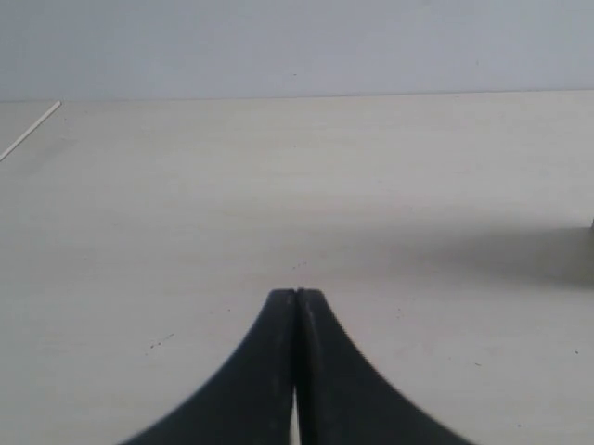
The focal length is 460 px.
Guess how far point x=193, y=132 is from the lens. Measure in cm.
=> 57.2cm
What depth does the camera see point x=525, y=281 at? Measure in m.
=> 0.353m
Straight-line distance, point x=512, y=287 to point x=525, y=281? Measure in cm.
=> 1.4cm
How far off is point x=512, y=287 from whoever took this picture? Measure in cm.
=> 34.8cm
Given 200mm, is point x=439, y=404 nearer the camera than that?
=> No
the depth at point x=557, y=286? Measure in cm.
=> 34.7cm
